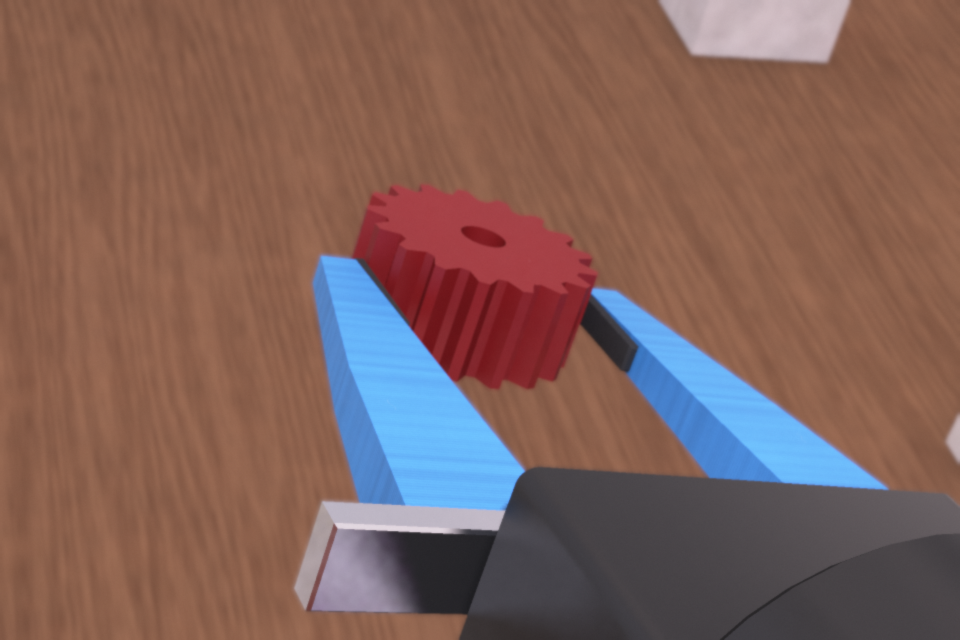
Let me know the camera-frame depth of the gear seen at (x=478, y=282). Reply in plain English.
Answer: The camera is 1.0 feet from the gear seen at (x=478, y=282).
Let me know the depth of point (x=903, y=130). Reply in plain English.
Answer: The camera is 8.6 feet from point (x=903, y=130).
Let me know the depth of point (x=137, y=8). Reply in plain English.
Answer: The camera is 8.0 feet from point (x=137, y=8).
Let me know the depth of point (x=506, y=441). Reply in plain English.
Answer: The camera is 6.3 feet from point (x=506, y=441).
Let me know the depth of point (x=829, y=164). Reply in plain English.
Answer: The camera is 8.2 feet from point (x=829, y=164).
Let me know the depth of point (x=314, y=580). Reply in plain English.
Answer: The camera is 0.8 feet from point (x=314, y=580).
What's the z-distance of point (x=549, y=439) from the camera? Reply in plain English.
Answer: Point (x=549, y=439) sits about 6.4 feet away.
